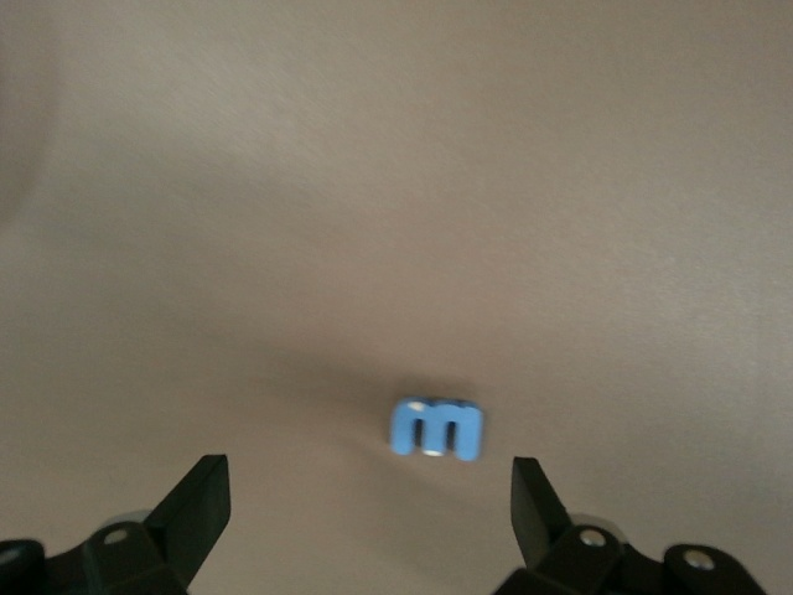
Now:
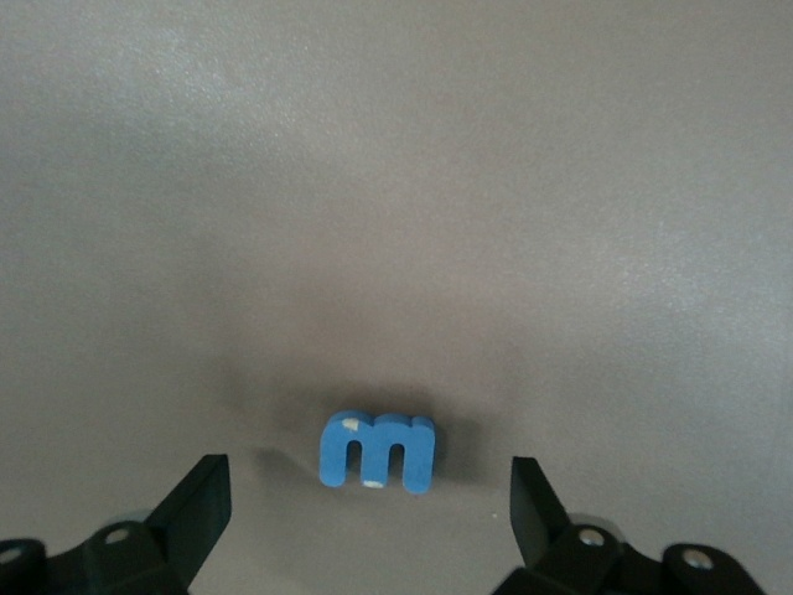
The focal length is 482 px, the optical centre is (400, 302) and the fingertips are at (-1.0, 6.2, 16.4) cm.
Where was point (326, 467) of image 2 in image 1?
[396, 439]
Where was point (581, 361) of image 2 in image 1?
[594, 358]
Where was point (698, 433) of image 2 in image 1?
[690, 416]
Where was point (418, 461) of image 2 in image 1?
[468, 435]
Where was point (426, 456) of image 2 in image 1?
[475, 432]
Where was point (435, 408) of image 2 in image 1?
[481, 394]
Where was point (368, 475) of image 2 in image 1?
[428, 446]
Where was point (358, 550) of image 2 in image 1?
[422, 506]
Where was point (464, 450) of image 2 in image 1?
[504, 428]
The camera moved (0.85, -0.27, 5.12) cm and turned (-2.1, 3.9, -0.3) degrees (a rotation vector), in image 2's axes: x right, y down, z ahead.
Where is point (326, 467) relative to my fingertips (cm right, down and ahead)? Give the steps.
Match in image 1: (396, 439)
Lens distortion: small
Corrected for the turn = (396, 439) rotated by (2.1, -3.9, 0.3) degrees = (363, 420)
Shift in y = 420 - 467 = -47 px
Pixels from centre = 420 - 302 = 118 px
Depth = (focal length × move down - pixels from centre × move ahead) / shift = (482 × (-0.27) - 118 × 5.12) / (-47) = (-130.14 - 604.16) / (-47) = -734.3 / (-47) = 15.6 cm
Right of the camera = (x - centre x) × depth / focal length = (326 - 400) × 15.6 / 482 = -2.4 cm
Down from the camera = (y - centre y) × depth / focal length = (467 - 302) × 15.6 / 482 = 5.3 cm
From the fingertips = (right, down, depth) - fingertips = (-2.4, 5.3, 15.6) - (-1.0, 6.2, 16.4) = (-1.4, -0.9, -0.8) cm
If I closed now, would that point be between the fingertips? yes
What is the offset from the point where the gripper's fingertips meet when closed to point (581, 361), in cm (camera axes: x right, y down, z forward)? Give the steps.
Match in image 1: (594, 358)
Lens distortion: small
Corrected for the turn = (594, 358) rotated by (2.1, -3.9, 0.3) degrees = (556, 340)
Shift in x = 556 - 581 = -25 px
Pixels from centre = 556 - 400 = 156 px
Depth = (focal length × move right - pixels from centre × move ahead) / shift = (482 × 0.85 - 156 × 5.12) / (-25) = (409.7 - 798.72) / (-25) = -389.02 / (-25) = 15.6 cm
Right of the camera = (x - centre x) × depth / focal length = (581 - 400) × 15.6 / 482 = 5.9 cm
Down from the camera = (y - centre y) × depth / focal length = (361 - 302) × 15.6 / 482 = 1.9 cm
From the fingertips = (right, down, depth) - fingertips = (5.9, 1.9, 15.6) - (-1.0, 6.2, 16.4) = (6.9, -4.3, -0.8) cm
If I closed now, would that point be between the fingertips? no
